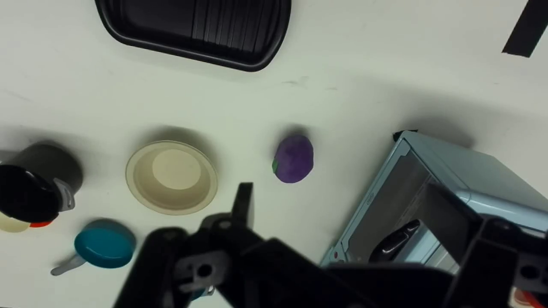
**Question:** Which is nearest the camera out of pixel (464, 210) and pixel (361, 233)?
**Answer:** pixel (464, 210)

**Question:** Give the 3D distance separating pixel (22, 211) and pixel (127, 194). Report lengths in cm. Round it. Number only.
**Answer:** 16

**Question:** Find the distance between pixel (511, 160) and the camera. Report lengths in cm. Round it. Number only.
**Answer:** 60

**Question:** Pixel (22, 211) or pixel (288, 227), farther from camera?
**Answer:** pixel (288, 227)

